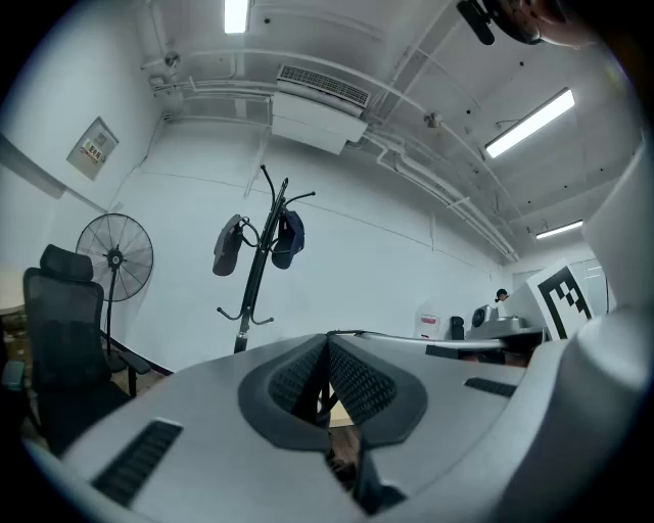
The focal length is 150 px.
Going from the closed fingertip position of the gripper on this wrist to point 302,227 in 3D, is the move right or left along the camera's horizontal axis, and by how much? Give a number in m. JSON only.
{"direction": "left", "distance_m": 0.126}

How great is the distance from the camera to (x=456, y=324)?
2005mm

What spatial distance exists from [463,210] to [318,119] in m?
2.543

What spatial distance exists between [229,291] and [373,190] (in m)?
2.145

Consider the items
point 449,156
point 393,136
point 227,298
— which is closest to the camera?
point 227,298

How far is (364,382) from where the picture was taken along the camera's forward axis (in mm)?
70

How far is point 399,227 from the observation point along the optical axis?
80.08 inches

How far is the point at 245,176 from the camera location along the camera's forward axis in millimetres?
1540

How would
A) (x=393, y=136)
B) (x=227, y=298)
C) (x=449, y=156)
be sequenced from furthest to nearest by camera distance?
(x=449, y=156) → (x=393, y=136) → (x=227, y=298)

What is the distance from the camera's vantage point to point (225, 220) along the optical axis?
141.2 cm

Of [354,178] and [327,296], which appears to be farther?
[354,178]

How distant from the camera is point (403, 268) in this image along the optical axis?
1.935 m

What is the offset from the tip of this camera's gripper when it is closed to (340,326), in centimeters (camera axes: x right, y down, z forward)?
(14.3, 65.8, 146.0)

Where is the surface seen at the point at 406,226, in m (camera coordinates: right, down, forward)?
(1.156, -0.491, 2.079)

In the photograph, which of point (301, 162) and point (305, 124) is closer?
point (305, 124)

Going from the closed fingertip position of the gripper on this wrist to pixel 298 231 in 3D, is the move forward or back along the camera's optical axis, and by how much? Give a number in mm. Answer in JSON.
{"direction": "forward", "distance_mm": 584}

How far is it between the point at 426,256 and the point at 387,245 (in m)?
0.761

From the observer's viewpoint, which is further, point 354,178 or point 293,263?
point 354,178

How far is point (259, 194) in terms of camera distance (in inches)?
61.31

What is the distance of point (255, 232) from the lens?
70.1cm

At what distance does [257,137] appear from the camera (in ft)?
5.361

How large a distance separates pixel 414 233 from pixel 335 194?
129.4 centimetres

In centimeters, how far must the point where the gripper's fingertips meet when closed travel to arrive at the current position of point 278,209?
71.9

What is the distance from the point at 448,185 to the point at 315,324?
247.5 cm

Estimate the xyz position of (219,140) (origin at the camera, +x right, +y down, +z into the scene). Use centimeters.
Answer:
(-141.5, -157.9, 148.8)

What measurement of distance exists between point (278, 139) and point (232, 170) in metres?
0.762

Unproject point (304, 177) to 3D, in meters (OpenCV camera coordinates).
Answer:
(-0.276, -1.011, 1.744)
